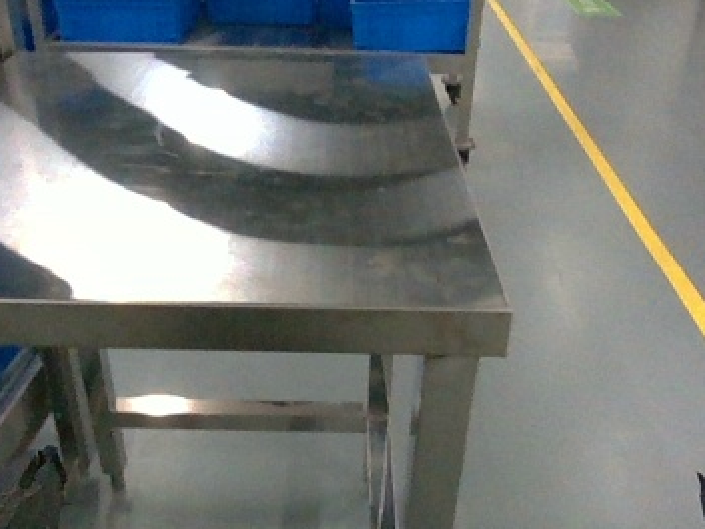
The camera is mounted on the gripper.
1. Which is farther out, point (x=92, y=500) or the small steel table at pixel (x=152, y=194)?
point (x=92, y=500)
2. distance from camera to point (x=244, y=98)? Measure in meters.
0.932 m
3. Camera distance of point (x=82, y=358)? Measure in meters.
1.249 m
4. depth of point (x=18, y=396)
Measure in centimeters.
123.0 cm
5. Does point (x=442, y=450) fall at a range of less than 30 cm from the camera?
no
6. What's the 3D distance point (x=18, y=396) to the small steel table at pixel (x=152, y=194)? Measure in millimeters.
702 mm
